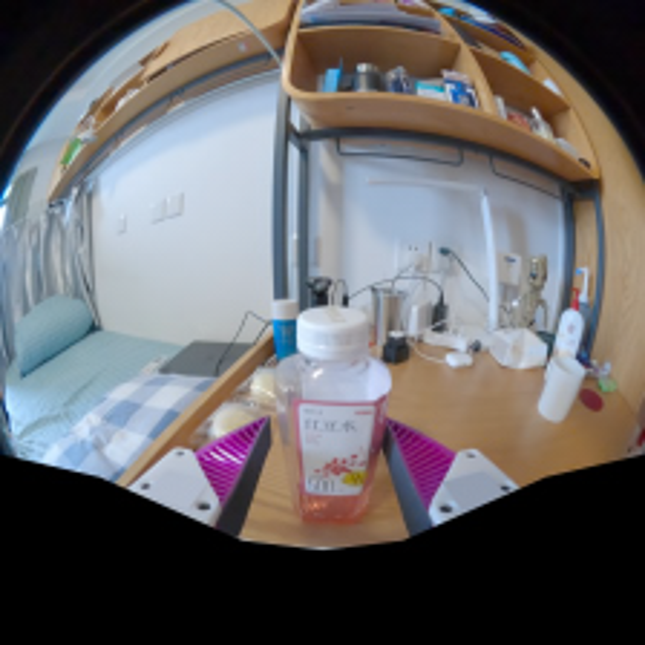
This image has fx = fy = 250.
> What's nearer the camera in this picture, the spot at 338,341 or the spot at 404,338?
the spot at 338,341
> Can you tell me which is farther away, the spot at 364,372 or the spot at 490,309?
the spot at 490,309
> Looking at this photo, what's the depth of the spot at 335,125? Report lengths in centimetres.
43.4 cm
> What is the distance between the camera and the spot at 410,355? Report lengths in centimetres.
50.1 cm
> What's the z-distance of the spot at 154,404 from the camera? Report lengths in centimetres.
34.6 cm
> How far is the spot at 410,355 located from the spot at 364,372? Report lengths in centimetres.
40.5 cm
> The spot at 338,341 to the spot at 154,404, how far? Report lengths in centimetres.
40.1 cm
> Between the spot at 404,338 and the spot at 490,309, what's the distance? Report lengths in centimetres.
29.8 cm
